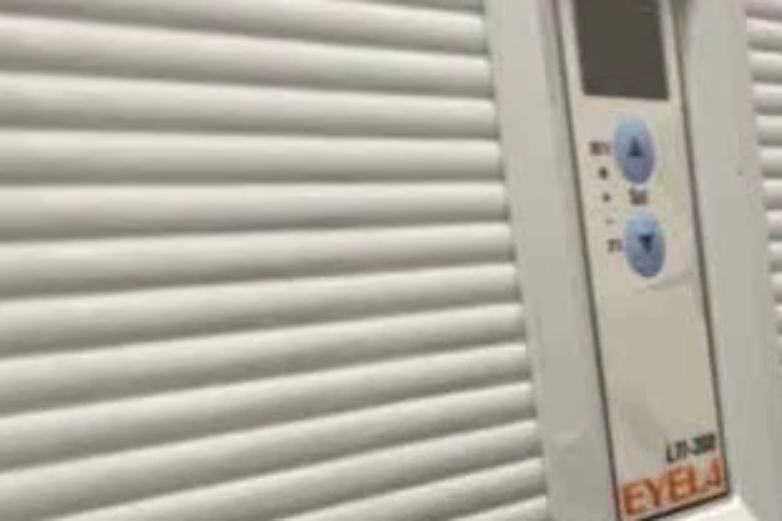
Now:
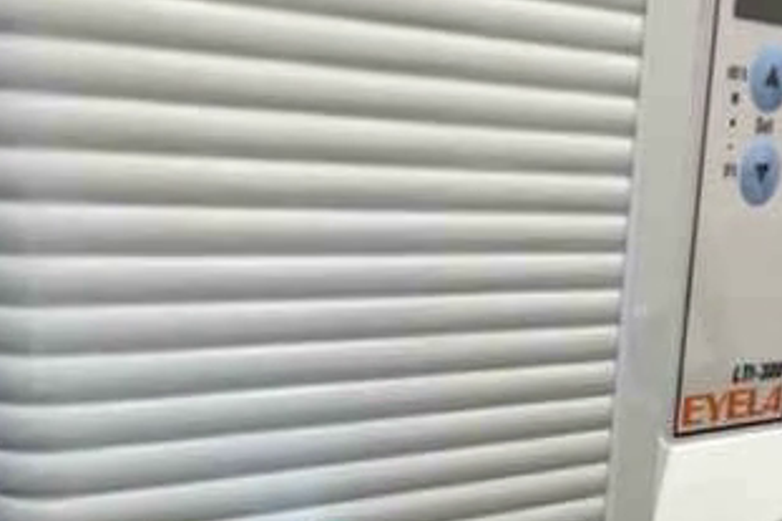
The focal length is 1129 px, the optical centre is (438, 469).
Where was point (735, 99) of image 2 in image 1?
[603, 174]
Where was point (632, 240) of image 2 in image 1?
[531, 327]
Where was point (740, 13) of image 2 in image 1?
[590, 90]
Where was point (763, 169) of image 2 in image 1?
[647, 240]
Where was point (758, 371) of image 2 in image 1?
[690, 446]
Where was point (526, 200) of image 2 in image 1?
[411, 300]
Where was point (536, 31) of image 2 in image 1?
[386, 127]
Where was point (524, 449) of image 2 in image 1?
out of view
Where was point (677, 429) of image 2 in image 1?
out of view
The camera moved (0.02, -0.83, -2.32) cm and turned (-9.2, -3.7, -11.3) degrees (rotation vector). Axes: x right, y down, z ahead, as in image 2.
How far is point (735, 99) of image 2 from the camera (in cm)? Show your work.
In image 1: (603, 174)
Lens distortion: small
Corrected for the turn = (603, 174) rotated by (9.2, 3.7, 11.3) degrees = (767, 15)
Shift in y = 15 − 99 = -84 px
Pixels from centre = 15 − 469 = -454 px
Depth = (focal length × move down − pixels from centre × move ahead) ÷ shift = (1129 × (-0.83) − (-454) × (-2.32)) ÷ (-84) = (-937.07 − 1053.28) ÷ (-84) = -1990.35 ÷ (-84) = 23.7 cm
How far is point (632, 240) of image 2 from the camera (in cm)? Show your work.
In image 1: (531, 327)
Lens distortion: small
Corrected for the turn = (531, 327) rotated by (9.2, 3.7, 11.3) degrees = (654, 166)
Shift in y = 166 − 240 = -74 px
Pixels from centre = 166 − 469 = -303 px
Depth = (focal length × move down − pixels from centre × move ahead) ÷ shift = (1129 × (-0.83) − (-303) × (-2.32)) ÷ (-74) = (-937.07 − 702.96) ÷ (-74) = -1640.03 ÷ (-74) = 22.2 cm
